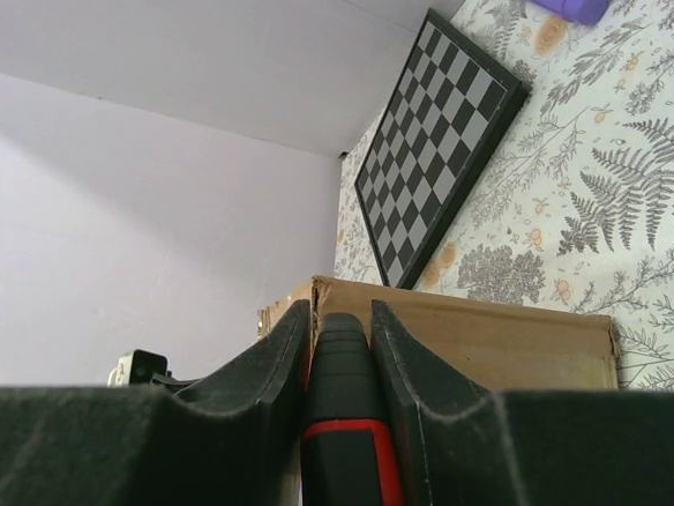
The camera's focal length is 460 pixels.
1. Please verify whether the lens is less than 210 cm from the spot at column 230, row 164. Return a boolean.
True
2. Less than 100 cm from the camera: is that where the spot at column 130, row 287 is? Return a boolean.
True
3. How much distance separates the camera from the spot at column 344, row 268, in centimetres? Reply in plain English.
The camera is separated from the spot at column 344, row 268 by 87.6 cm.
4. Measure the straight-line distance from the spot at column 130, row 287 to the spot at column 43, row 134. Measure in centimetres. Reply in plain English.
Straight-line distance, the spot at column 130, row 287 to the spot at column 43, row 134: 34.0 cm.
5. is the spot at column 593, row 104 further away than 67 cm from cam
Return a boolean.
False
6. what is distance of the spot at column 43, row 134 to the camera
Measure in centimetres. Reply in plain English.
The picture puts the spot at column 43, row 134 at a depth of 86.3 cm.
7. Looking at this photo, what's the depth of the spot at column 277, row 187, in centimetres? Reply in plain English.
The camera is separated from the spot at column 277, row 187 by 100.0 cm.
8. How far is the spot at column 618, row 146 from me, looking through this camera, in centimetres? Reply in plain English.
The distance between the lens and the spot at column 618, row 146 is 33.5 cm.
